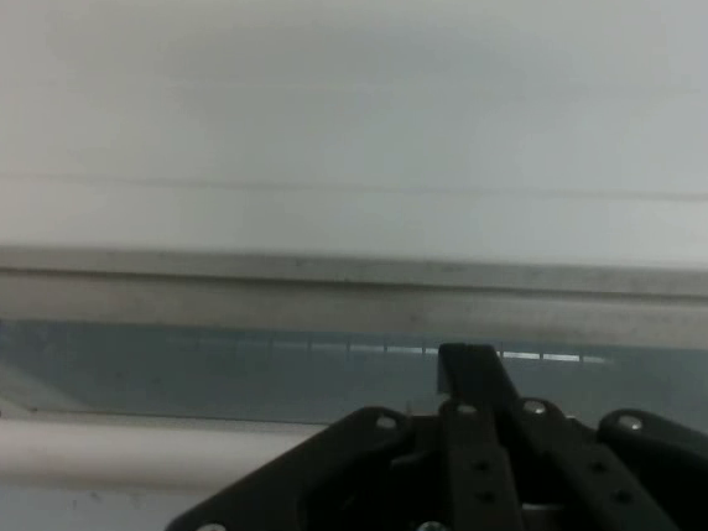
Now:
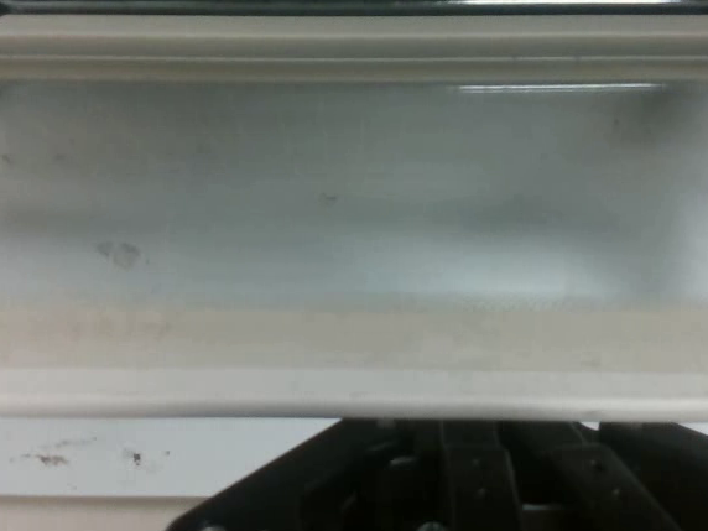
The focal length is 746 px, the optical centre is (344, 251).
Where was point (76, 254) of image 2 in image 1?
out of view
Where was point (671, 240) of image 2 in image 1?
out of view
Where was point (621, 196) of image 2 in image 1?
out of view
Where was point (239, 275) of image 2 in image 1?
out of view
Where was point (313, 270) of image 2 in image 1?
out of view
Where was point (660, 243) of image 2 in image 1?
out of view
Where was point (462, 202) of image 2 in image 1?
out of view
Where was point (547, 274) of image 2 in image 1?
out of view
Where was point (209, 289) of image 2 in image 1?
out of view
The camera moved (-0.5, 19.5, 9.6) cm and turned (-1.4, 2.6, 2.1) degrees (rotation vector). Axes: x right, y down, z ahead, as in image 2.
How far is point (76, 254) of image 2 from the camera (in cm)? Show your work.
Match in image 1: out of view, so can't triangulate
Depth ≈ 34.9 cm
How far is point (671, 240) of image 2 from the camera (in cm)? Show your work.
Match in image 1: out of view, so can't triangulate
Depth ≈ 34.3 cm
